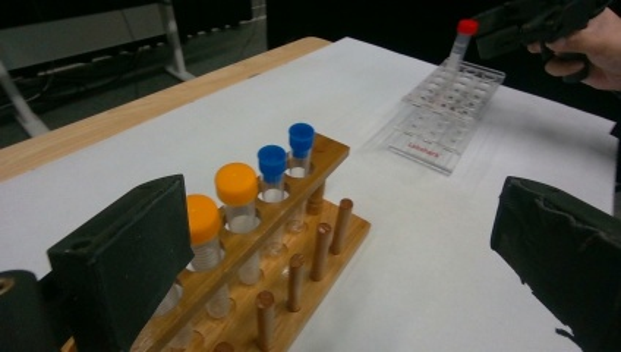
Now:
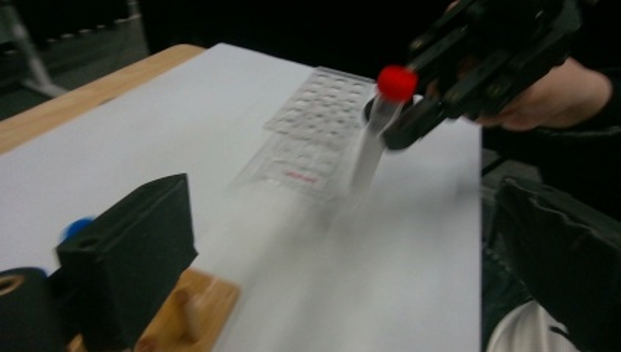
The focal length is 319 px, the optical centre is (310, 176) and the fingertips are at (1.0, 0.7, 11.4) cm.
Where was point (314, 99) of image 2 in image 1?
[445, 84]
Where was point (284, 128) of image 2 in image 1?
[419, 102]
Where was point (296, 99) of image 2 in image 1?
[429, 81]
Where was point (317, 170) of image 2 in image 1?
[441, 145]
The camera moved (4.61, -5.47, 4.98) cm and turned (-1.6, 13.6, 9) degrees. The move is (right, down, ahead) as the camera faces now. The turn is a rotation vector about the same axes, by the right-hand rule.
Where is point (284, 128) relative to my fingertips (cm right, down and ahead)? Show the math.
Match in image 1: (419, 102)
Lens distortion: small
Without the rotation = (419, 102) rotated by (1.6, -13.6, -9) degrees = (327, 86)
Parallax in x = 327 − 284 = 43 px
Pixels from centre = 327 − 310 = 17 px
Depth = (focal length × move right − pixels from centre × move ahead) / parallax = (319 × 4.61 − 17 × 4.98) / 43 = (1470.59 − 84.66) / 43 = 1385.93 / 43 = 32.2 cm
Right of the camera = (x − centre x) × depth / focal length = (284 − 310) × 32.2 / 319 = -2.6 cm
Down from the camera = (y − centre y) × depth / focal length = (128 − 176) × 32.2 / 319 = -4.8 cm
Offset = (right, down, depth) − fingertips = (-2.6, -4.8, 32.2) − (1.0, 0.7, 11.4) = (-3.6, -5.5, 20.8) cm
Between the fingers? no
